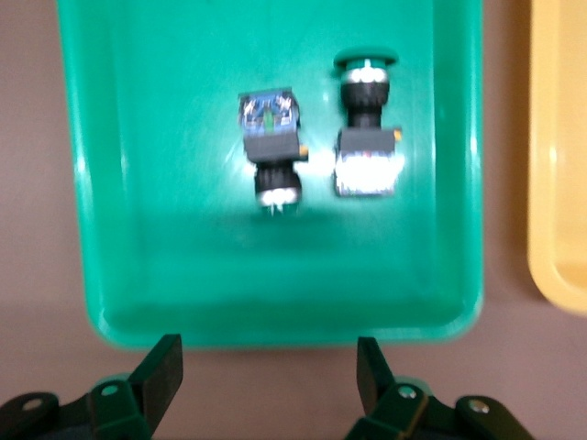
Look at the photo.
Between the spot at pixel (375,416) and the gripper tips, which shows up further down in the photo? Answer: The spot at pixel (375,416).
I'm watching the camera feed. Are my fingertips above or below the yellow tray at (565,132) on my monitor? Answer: Below.
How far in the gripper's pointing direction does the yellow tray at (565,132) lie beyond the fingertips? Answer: Approx. 7.6 cm.
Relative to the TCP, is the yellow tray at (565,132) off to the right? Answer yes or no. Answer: Yes.
